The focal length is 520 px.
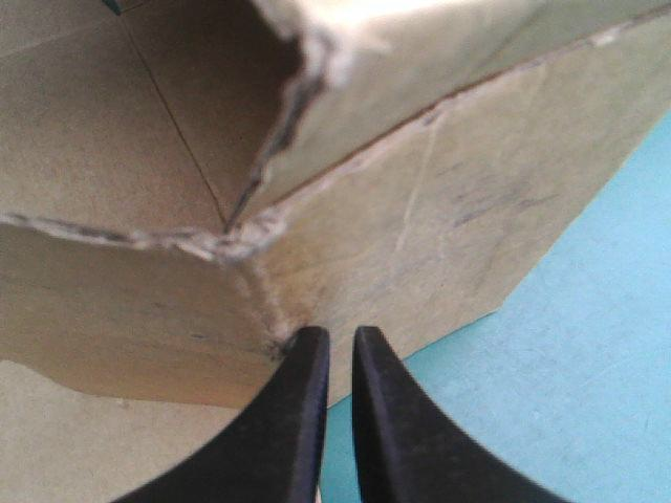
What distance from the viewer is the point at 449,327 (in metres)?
0.23

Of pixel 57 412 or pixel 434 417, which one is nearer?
pixel 434 417

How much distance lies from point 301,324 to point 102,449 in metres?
0.15

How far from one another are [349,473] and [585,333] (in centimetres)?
12.4

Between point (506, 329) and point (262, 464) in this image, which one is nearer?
point (262, 464)

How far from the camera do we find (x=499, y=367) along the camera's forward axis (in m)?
0.23

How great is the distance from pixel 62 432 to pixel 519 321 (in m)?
0.21

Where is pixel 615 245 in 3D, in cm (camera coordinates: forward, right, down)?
(26.0, 14.0, 0.9)

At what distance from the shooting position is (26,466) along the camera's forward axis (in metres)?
0.22

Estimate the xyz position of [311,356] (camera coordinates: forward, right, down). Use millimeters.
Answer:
(101, -4, 25)

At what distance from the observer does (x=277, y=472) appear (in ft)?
0.21

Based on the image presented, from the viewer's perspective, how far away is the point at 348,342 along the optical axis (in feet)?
0.50

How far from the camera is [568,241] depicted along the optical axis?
26.1 centimetres

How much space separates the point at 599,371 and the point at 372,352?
176 millimetres

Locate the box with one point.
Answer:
(440, 210)

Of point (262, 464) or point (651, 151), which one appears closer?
point (262, 464)

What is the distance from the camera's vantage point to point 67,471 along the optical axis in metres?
0.22

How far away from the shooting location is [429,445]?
7.3 centimetres
